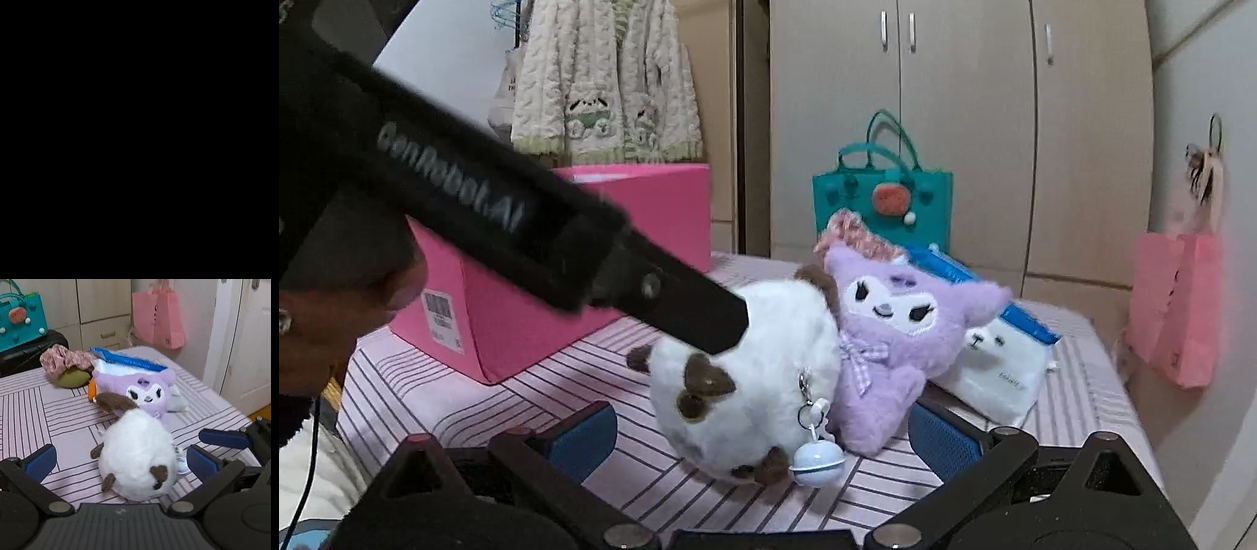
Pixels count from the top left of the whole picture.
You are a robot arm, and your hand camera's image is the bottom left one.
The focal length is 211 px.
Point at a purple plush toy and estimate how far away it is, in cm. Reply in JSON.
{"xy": [145, 391], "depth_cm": 24.5}
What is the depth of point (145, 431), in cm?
18.0
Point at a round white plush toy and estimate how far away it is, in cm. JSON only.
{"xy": [138, 460], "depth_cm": 16.4}
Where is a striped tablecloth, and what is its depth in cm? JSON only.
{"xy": [27, 415], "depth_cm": 30.7}
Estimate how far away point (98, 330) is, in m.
1.234
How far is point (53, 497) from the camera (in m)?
0.066
